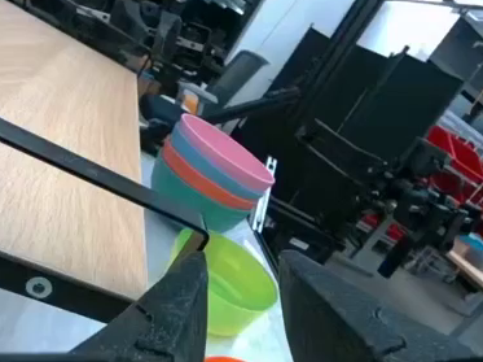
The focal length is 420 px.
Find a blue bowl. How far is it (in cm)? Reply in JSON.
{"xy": [202, 165], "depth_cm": 50.7}
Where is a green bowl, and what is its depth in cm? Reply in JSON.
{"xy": [242, 286], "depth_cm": 48.9}
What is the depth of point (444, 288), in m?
4.945
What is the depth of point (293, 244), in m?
0.930
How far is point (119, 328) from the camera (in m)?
0.065
